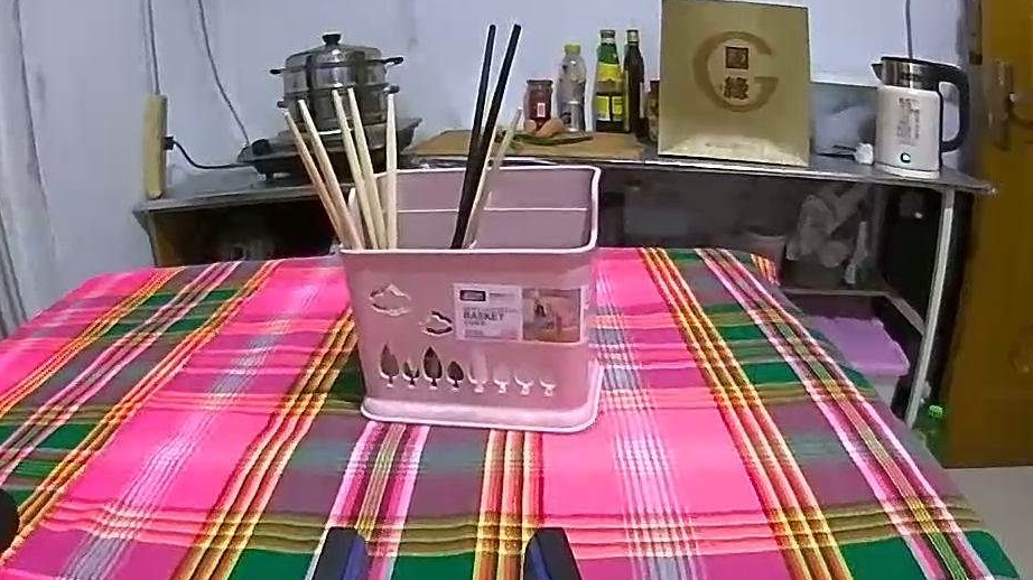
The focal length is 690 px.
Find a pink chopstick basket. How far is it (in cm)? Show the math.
Pixel: (478, 336)
Edges: (351, 301), (593, 298)
Apparent size = √((593 - 351)² + (301 - 298)²) = 242 px
Actual size ≈ 14.0 cm
Depth = focal length × actual size / apparent size = 690 × 14.0 / 242 = 39.9 cm
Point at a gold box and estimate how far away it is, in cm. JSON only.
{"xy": [734, 57], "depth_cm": 107.9}
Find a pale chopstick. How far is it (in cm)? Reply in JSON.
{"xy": [347, 230], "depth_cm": 39.7}
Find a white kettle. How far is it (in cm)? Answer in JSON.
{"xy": [908, 109], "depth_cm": 102.3}
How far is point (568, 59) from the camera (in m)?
1.53
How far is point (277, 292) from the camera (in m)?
0.67
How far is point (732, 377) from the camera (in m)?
0.44
